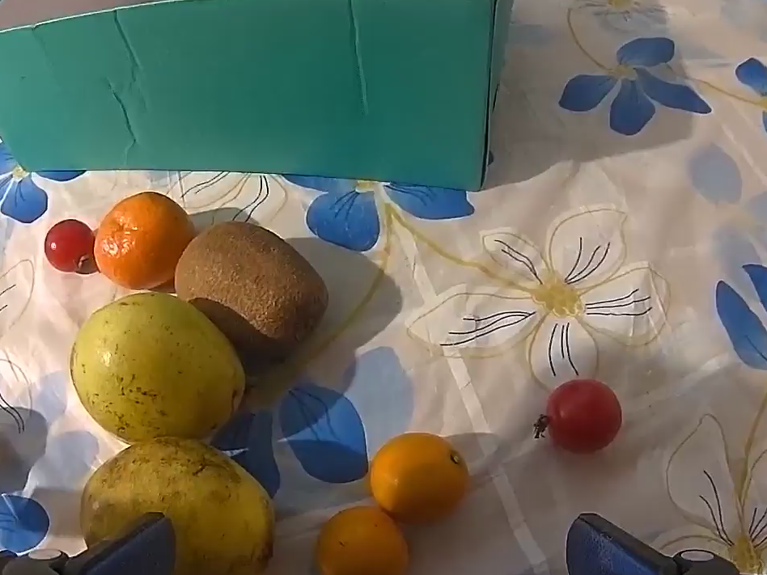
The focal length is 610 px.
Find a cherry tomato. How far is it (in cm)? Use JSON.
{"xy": [583, 410], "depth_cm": 20.8}
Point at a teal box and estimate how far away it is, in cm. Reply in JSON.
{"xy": [313, 16], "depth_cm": 19.9}
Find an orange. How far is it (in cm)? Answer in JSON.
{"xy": [147, 231], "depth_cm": 24.5}
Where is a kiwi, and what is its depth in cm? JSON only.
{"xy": [255, 286], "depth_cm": 22.3}
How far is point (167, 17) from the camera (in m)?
0.205
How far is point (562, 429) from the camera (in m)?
0.211
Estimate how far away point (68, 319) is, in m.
0.268
